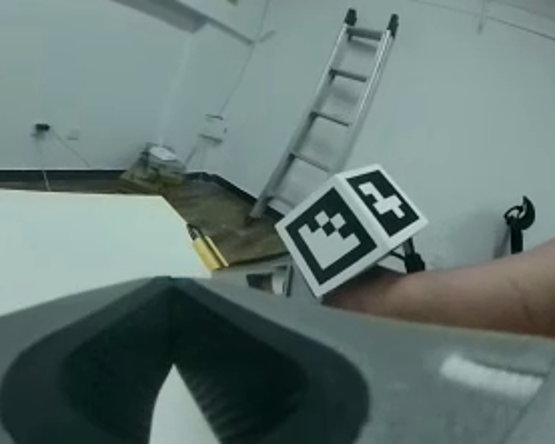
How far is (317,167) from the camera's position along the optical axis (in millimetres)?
2382

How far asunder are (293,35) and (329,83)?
0.561 metres

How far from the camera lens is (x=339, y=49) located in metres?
2.130

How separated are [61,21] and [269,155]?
194.0 cm

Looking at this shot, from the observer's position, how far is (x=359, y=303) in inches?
10.32

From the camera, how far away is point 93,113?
5.354 ft

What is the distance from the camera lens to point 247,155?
271.2 cm

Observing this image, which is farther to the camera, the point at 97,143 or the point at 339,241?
the point at 97,143

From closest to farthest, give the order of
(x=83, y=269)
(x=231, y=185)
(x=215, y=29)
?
(x=83, y=269) → (x=215, y=29) → (x=231, y=185)

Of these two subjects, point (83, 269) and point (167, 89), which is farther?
point (167, 89)

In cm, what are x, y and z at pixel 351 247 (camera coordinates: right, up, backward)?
(5.2, -1.8, -22.8)

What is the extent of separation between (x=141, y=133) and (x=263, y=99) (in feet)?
3.694

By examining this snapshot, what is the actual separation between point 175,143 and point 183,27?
3.249 feet

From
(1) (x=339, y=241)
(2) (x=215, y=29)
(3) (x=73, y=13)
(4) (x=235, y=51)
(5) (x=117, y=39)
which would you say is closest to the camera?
(1) (x=339, y=241)

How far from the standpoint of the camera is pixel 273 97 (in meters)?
2.501

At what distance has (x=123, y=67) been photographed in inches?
63.64

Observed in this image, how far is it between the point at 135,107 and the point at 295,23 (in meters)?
1.569

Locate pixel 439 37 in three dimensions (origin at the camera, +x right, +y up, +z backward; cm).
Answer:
(126.1, 120.4, -193.7)

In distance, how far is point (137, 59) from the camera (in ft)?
5.481

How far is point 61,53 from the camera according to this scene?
1217 mm

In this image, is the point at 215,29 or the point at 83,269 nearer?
the point at 83,269

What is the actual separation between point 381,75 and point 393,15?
456mm

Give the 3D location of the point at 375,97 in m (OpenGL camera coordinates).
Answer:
(0.773, 0.880, -2.206)
